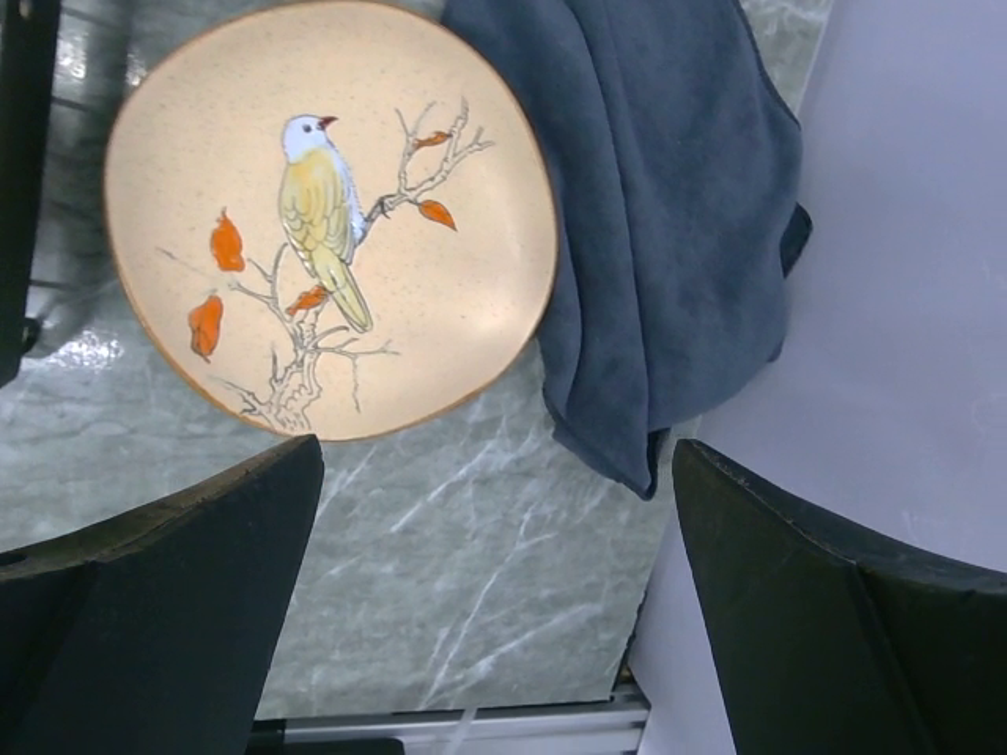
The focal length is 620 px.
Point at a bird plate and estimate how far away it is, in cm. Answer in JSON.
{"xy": [331, 208], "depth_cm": 29.6}
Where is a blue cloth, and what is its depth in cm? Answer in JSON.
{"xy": [669, 137], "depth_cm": 34.2}
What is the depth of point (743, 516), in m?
0.10
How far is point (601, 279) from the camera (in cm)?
33.6
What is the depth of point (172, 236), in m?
0.28
